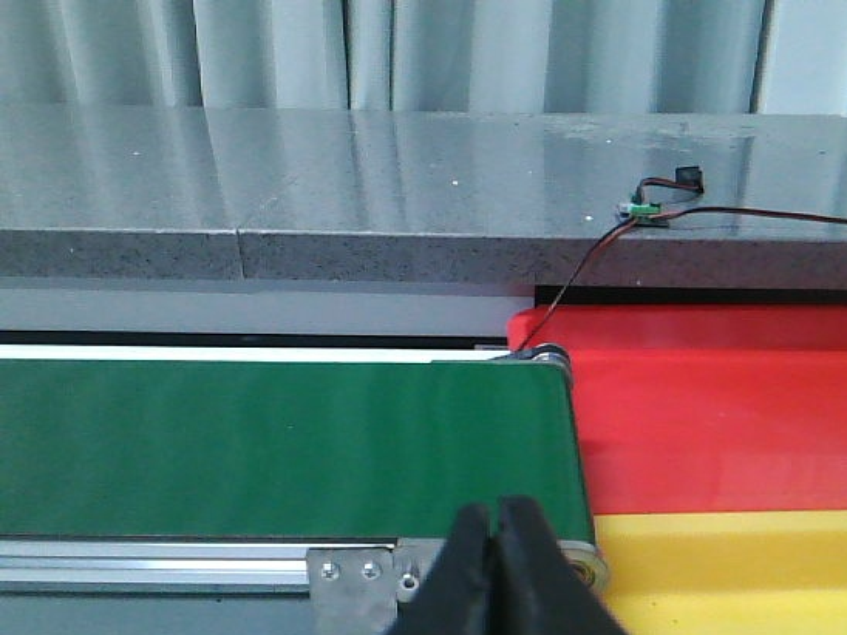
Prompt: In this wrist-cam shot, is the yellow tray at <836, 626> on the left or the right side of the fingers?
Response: right

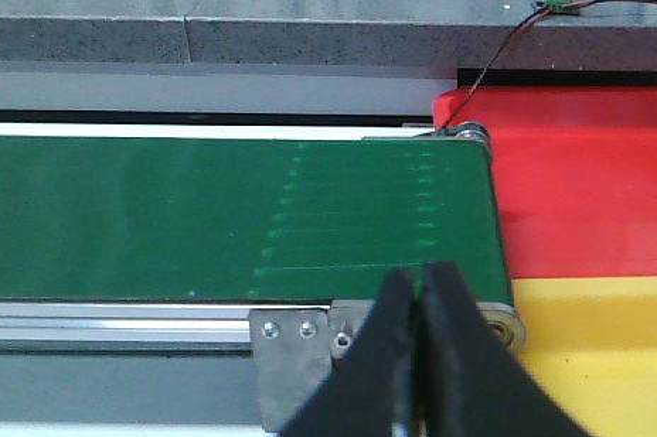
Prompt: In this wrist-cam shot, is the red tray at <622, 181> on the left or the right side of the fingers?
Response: right

